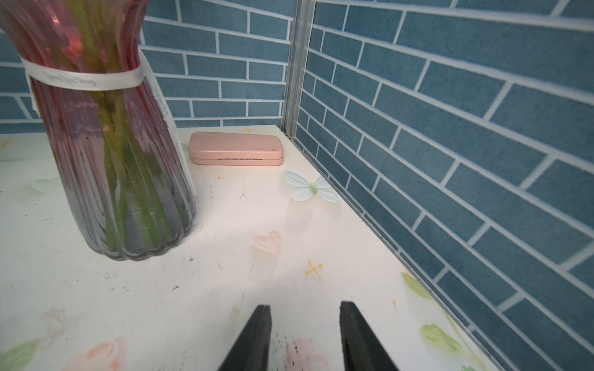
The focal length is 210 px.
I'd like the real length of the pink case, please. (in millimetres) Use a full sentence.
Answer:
Measured end to end, the pink case is approximately 168 mm.
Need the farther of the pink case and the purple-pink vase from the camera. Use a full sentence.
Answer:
Out of the pink case and the purple-pink vase, the one further from the camera is the pink case.
